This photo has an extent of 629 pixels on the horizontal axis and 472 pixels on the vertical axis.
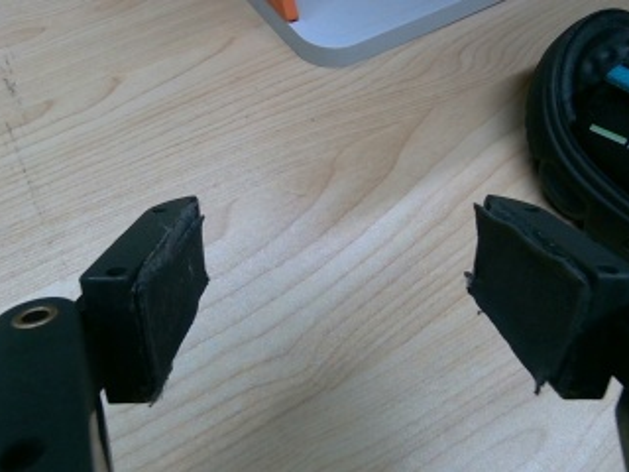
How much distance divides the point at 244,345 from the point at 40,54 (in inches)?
7.53

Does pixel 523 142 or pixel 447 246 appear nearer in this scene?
pixel 447 246

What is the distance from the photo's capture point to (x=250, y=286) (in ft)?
0.537

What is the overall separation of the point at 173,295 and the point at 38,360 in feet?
0.095

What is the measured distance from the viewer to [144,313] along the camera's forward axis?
0.073m

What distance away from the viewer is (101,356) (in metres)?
0.074

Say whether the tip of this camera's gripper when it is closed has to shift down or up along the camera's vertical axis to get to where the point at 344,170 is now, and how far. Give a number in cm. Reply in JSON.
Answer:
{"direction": "up", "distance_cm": 2.5}

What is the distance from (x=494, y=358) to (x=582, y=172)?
0.267 feet

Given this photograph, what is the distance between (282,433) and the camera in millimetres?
139

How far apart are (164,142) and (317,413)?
135mm

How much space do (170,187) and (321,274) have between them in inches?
3.00

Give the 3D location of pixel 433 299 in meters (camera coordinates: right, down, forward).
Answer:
(0.046, 0.025, 0.164)

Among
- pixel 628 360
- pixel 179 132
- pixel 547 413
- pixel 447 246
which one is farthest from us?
pixel 179 132

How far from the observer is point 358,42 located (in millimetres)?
221

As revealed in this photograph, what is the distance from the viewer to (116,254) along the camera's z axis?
0.078 metres

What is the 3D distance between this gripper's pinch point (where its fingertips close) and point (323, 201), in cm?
7.7

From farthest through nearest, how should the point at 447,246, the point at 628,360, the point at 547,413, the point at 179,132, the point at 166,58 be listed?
the point at 166,58, the point at 179,132, the point at 447,246, the point at 547,413, the point at 628,360

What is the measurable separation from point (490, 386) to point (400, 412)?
3.4 cm

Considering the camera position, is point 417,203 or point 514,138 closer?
point 417,203

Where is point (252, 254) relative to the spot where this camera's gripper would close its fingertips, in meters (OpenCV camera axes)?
(-0.029, 0.012, 0.062)

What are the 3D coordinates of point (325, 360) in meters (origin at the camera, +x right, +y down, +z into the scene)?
(0.004, 0.044, 0.151)

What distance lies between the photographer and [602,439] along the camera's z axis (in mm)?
142

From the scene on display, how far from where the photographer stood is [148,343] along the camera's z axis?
75 mm

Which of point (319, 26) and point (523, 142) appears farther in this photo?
point (319, 26)

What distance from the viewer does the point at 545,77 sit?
0.181m

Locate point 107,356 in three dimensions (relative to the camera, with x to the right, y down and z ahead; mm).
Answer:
(-37, 21, 75)

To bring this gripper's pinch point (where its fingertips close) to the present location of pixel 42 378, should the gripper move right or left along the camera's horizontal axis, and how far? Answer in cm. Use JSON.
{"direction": "left", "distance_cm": 4.2}
